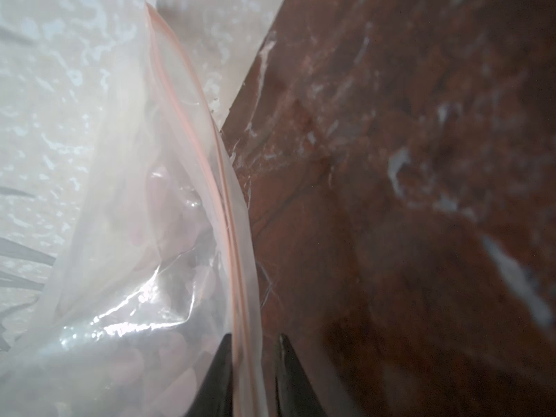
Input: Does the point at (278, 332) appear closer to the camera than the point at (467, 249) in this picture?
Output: No.
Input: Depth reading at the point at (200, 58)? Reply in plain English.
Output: It's roughly 174 mm from the lens.
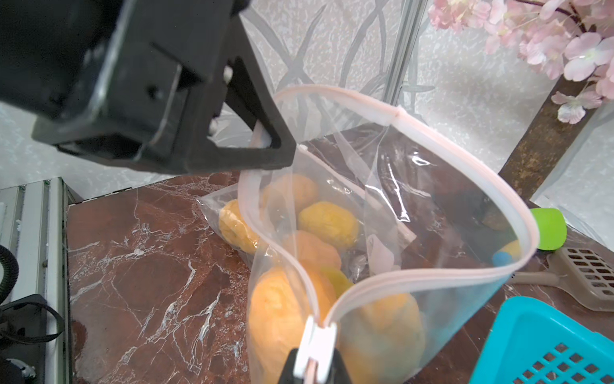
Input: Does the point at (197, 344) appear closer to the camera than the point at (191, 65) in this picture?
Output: No.
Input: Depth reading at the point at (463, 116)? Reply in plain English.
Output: It's roughly 603 mm from the lens.
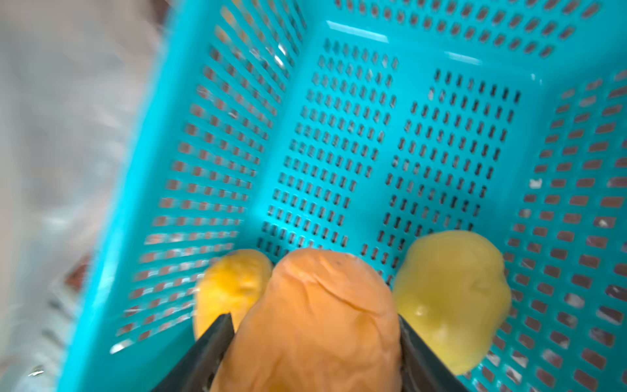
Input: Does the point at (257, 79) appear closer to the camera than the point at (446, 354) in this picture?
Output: No.
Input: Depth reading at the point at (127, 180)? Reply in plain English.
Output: It's roughly 113 mm from the lens.
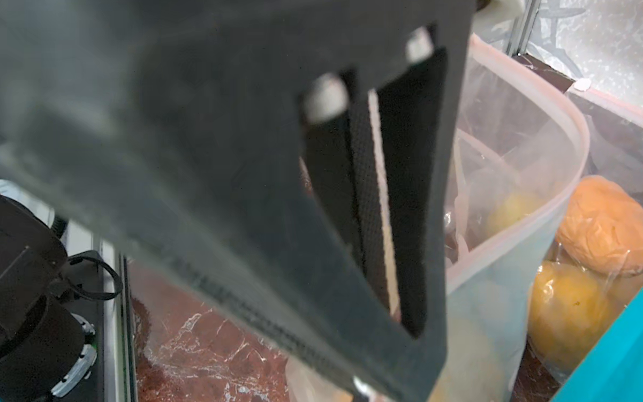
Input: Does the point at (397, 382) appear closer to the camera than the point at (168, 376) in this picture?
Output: Yes.
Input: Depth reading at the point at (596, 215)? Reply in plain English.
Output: It's roughly 239 mm from the lens.
